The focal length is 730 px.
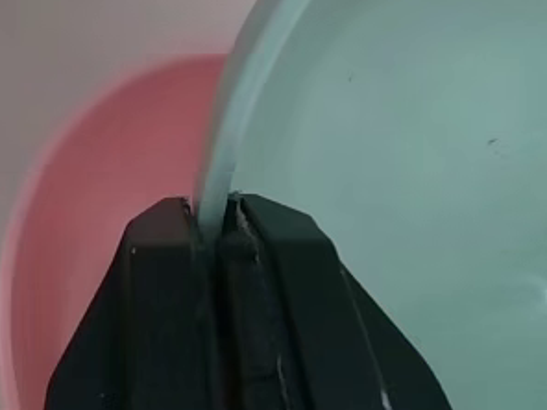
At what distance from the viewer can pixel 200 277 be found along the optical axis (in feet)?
0.24

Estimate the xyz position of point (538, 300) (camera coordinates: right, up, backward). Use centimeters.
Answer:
(5.1, -1.8, -15.6)

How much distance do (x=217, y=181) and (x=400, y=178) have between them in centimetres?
5.7

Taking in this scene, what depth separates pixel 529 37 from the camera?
137mm

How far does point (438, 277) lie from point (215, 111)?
0.241 ft

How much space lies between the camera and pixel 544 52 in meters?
0.14

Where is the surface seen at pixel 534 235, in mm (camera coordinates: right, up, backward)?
(50, -5, -153)

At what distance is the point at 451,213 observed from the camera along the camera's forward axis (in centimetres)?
14.5

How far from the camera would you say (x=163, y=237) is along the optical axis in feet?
0.26

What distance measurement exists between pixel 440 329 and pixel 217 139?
0.08 m

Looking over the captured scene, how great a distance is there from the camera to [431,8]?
124 mm

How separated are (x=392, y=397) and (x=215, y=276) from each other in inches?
0.92

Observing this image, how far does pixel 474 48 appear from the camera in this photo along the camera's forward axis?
0.13 m

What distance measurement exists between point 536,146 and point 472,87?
0.02 meters

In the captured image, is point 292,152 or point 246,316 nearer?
point 246,316

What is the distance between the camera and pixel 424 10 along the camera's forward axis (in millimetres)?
124

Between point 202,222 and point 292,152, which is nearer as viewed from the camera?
point 202,222

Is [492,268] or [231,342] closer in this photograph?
[231,342]

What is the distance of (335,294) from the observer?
7.3 cm

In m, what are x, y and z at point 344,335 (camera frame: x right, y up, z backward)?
(0.006, -0.012, -0.069)

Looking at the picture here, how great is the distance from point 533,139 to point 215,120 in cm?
7.9
